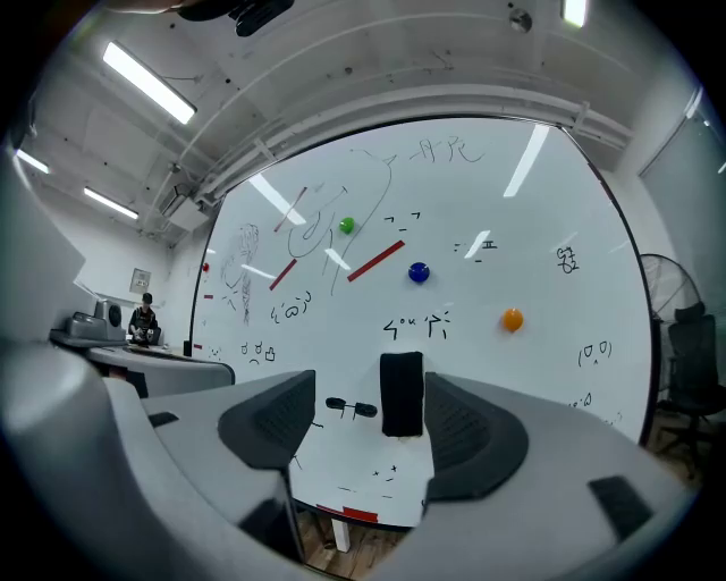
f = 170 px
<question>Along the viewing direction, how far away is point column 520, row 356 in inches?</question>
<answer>6.9 inches.</answer>
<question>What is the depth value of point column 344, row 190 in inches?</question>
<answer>12.9 inches.</answer>
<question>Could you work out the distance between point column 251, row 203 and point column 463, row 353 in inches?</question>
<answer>24.7 inches.</answer>
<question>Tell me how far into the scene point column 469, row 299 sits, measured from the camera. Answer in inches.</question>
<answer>8.5 inches.</answer>
